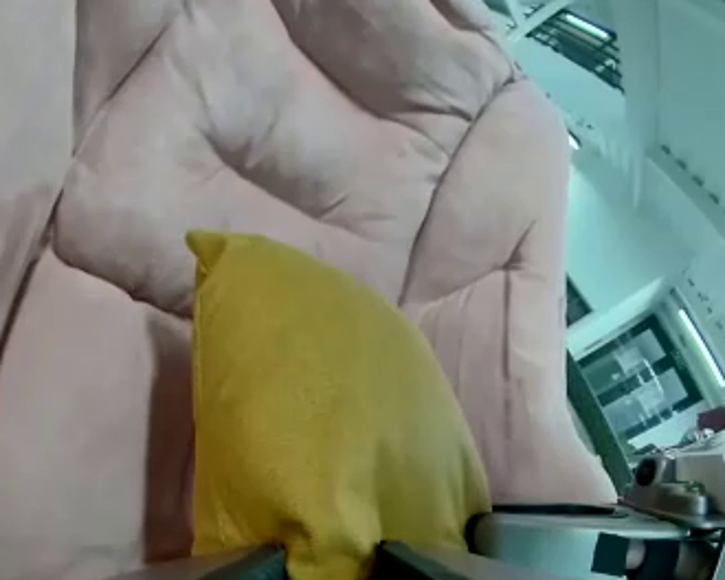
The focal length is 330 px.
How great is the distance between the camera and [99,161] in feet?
0.643

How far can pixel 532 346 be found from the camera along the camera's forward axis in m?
0.335

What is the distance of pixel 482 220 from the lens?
412 millimetres

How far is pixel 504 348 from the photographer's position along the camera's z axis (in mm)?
332

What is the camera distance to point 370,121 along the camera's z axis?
0.385 metres

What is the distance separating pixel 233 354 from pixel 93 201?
182 mm

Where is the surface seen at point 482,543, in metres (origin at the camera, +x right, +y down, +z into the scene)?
(0.061, 0.117, 0.125)

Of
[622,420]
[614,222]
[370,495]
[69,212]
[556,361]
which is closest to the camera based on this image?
[370,495]

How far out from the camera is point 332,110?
13.76 inches

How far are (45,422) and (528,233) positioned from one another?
48.3cm

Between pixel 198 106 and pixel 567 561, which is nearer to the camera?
pixel 567 561

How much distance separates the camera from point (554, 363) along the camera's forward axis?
0.336 metres

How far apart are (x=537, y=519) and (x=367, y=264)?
11.71 inches

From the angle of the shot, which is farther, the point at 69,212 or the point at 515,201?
the point at 515,201

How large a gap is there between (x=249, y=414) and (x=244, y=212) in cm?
24.4

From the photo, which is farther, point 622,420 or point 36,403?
point 622,420

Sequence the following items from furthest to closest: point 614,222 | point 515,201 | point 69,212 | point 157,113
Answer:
point 614,222
point 515,201
point 157,113
point 69,212

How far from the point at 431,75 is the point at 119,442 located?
45.0 centimetres

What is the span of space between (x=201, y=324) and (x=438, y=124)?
39.7cm

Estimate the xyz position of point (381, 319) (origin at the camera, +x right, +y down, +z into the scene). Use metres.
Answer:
(0.007, 0.011, 0.130)

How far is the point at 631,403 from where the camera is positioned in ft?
14.824

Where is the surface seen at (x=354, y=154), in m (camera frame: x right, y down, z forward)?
(-0.007, -0.149, 0.369)

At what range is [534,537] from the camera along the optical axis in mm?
116
